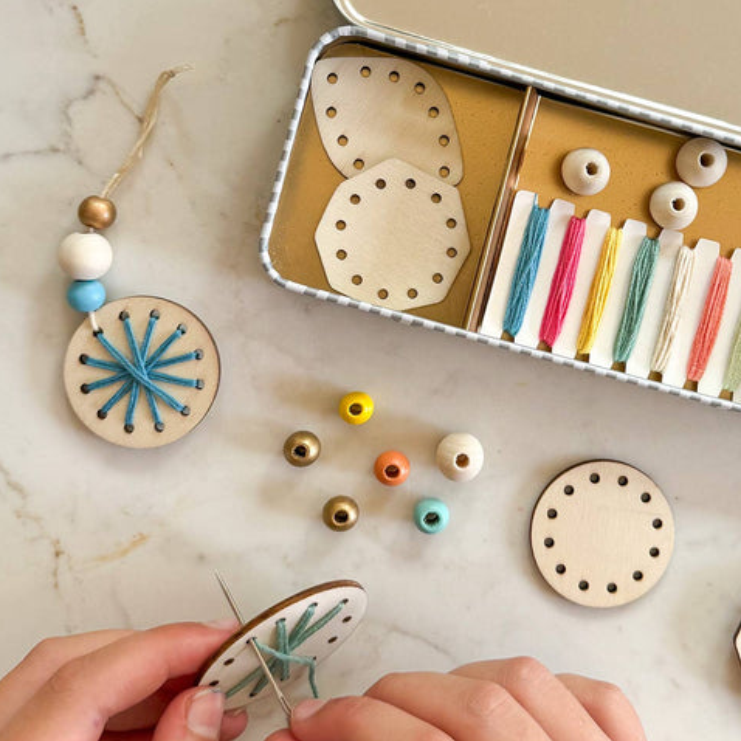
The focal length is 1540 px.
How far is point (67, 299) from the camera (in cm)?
46.1
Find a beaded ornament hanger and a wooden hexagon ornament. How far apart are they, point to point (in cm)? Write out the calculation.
Beaded ornament hanger: at (132, 334), depth ≈ 45.7 cm
Wooden hexagon ornament: at (392, 237), depth ≈ 45.6 cm
Gap in the image plane ≈ 8.2 cm
Depth gap = 45.7 - 45.6 = 0.1 cm
Straight-line distance = √(gap in the image plane² + depth gap²) = √(8.2² + 0.1²) = 8.2 cm
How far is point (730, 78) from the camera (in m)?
0.463
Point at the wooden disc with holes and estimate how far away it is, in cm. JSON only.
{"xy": [318, 647], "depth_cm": 43.9}
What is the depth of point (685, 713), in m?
0.472
